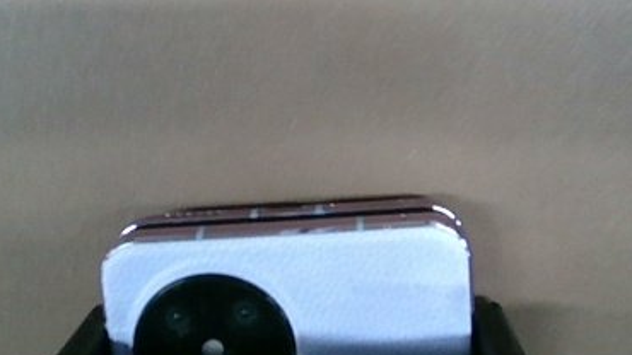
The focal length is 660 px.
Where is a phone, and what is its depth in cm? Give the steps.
Position in the image: (287, 325)
Opposite edges: (113, 349), (470, 340)
Span in pixels = √((470 - 113)² + (349 - 340)²) = 357 px
True span ≈ 7.1 cm
Distance from the camera = focal length × true span / span in pixels = 660 × 7.1 / 357 = 13.1 cm
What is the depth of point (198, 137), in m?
0.145
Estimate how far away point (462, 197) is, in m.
0.143
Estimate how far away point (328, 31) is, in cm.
14.1
